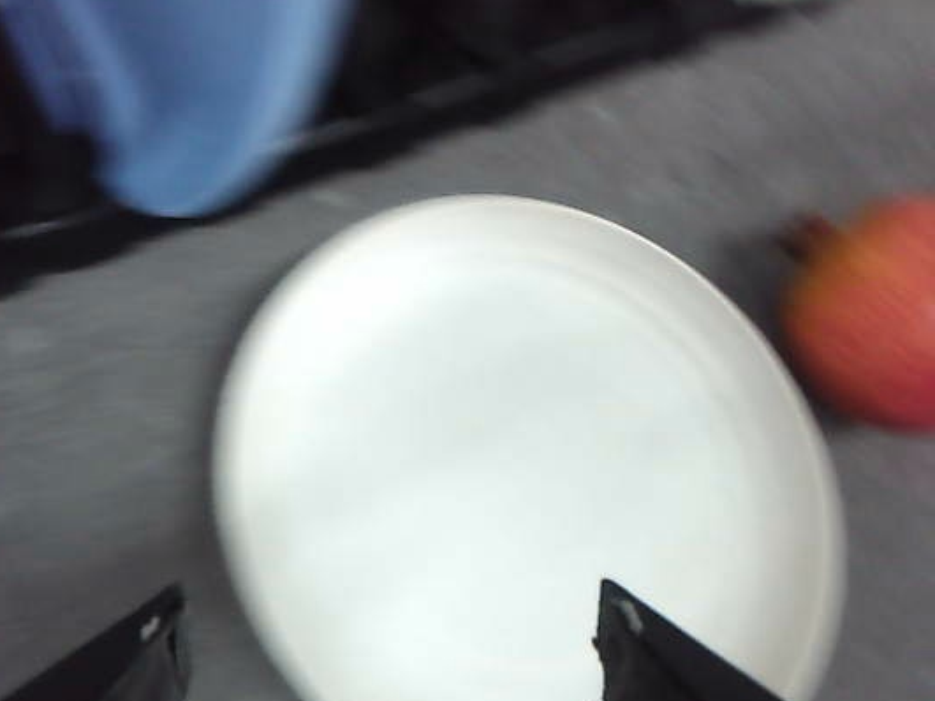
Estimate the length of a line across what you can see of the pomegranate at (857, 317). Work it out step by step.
True size ≈ 7.1 cm
Edges: (857, 217), (857, 416)
Size in the image = 416 - 217 = 199 px
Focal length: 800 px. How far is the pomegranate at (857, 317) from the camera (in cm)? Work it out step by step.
Depth = focal length · true size / size in the image = 800 · 7.1 / 199 = 28.5 cm
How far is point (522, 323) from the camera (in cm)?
30.5
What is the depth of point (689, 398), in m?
0.31
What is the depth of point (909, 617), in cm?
30.0
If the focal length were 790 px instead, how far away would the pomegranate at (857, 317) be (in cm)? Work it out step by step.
Depth = focal length · true size / size in the image = 790 · 7.1 / 199 = 28.2 cm
